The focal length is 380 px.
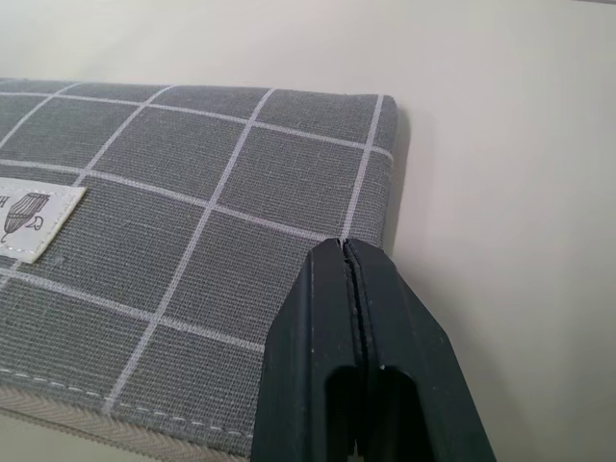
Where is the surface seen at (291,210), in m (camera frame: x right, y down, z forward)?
(-0.003, -0.006, 0.108)

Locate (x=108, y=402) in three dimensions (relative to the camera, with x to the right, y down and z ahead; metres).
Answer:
(-0.041, 0.036, 0.078)

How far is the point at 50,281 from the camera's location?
9.6 centimetres

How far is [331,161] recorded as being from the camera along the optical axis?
0.116 metres

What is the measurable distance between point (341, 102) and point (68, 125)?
0.312 feet

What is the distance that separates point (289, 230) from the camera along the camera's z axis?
0.342ft

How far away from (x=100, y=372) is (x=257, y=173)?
66 millimetres

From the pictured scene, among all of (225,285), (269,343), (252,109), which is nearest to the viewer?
(269,343)

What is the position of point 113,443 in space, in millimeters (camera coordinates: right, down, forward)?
(-41, 46, 81)

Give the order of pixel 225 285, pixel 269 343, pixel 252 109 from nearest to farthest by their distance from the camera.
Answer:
1. pixel 269 343
2. pixel 225 285
3. pixel 252 109

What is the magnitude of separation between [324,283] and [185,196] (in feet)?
0.187

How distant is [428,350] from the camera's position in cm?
6.1

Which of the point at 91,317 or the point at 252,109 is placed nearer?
the point at 91,317

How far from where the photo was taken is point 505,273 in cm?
10.0

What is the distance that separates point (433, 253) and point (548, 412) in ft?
0.148

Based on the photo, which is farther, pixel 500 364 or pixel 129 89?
pixel 129 89

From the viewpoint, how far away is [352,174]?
4.44 inches

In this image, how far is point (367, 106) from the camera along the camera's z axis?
0.129 m

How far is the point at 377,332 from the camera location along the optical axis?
6.2cm

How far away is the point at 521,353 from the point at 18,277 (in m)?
0.127

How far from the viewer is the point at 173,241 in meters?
0.103

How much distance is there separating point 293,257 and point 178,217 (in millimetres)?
35
